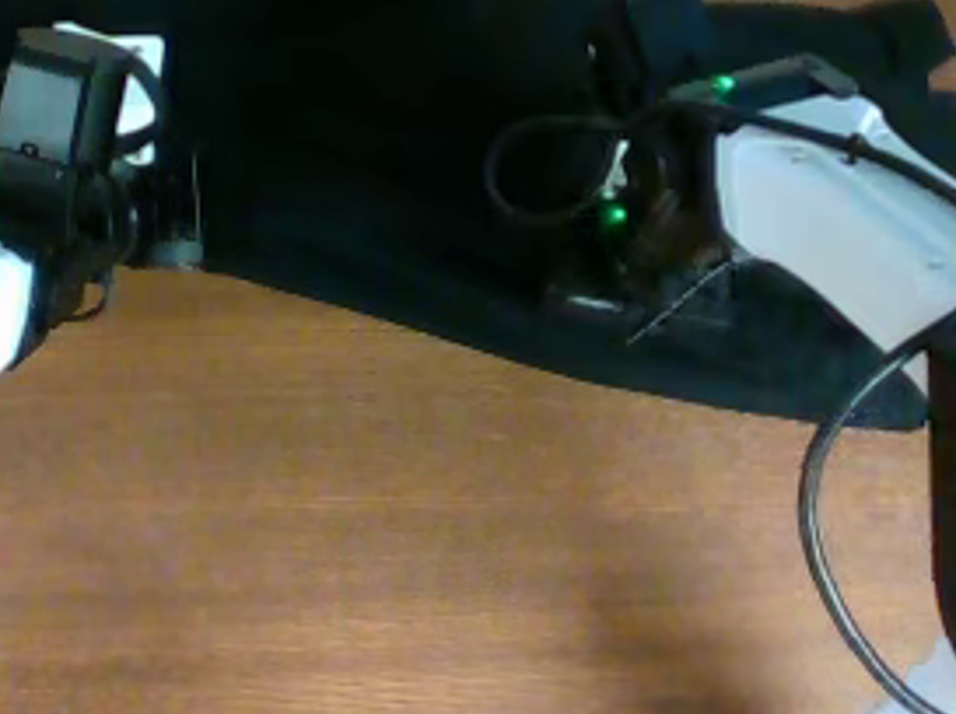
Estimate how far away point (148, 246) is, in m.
0.85
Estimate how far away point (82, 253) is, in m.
0.73
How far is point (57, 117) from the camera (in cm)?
72.8
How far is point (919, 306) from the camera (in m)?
0.53
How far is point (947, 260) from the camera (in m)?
0.53
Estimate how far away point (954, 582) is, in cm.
50.8
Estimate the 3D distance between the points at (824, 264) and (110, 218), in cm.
35.5
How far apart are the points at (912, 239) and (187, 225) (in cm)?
40.1
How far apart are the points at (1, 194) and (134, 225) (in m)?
0.10
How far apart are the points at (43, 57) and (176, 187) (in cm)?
13.9
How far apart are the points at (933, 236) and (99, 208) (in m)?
0.41
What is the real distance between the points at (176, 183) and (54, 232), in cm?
15.4
